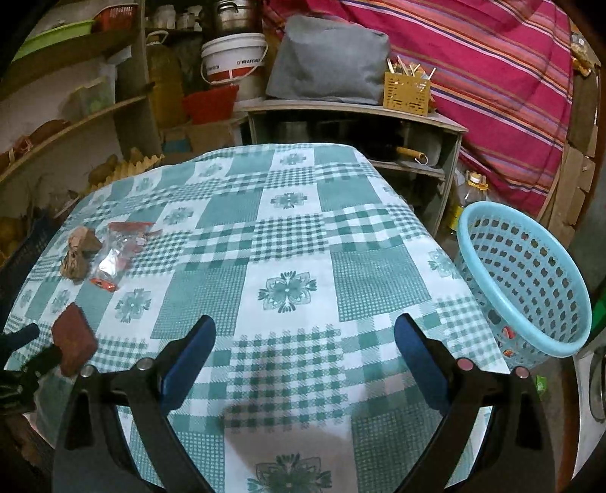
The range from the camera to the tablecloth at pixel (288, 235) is 25.1 cm.
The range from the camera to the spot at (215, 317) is 17.5 cm.
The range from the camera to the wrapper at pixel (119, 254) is 23.9 cm.
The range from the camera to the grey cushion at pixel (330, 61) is 60.7 cm.
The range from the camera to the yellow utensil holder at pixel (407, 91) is 56.9 cm.
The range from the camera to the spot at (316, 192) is 32.1 cm.
